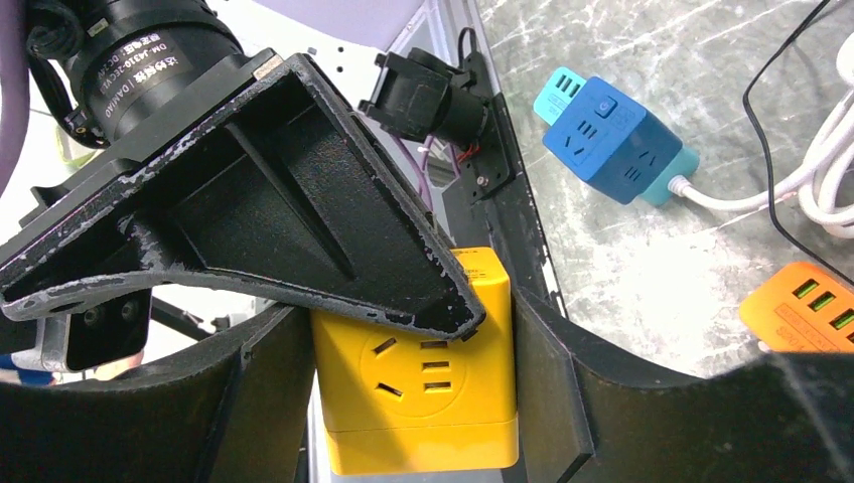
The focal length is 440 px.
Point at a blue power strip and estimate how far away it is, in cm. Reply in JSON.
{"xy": [606, 138], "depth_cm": 28.9}
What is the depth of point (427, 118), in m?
0.444
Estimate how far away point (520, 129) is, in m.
0.484
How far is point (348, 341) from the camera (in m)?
0.123
